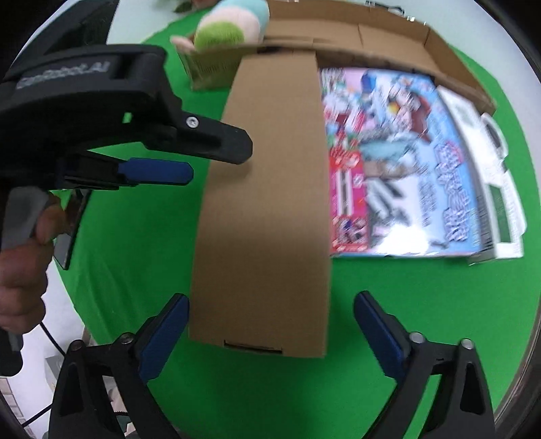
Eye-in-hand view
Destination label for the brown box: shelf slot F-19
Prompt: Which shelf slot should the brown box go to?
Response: The brown box should go to shelf slot F-19.

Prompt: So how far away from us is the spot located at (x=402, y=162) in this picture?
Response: 6.5 inches

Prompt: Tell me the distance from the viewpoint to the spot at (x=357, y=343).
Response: 6.1 inches

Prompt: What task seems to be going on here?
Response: A hand-held gripper seems to be picking up or moving a brown box on a green surface.

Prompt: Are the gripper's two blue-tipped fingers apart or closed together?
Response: Apart

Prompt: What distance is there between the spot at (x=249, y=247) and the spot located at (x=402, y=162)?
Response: 6.6 inches

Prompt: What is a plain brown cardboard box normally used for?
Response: It is normally used for packing, storing or shipping things.

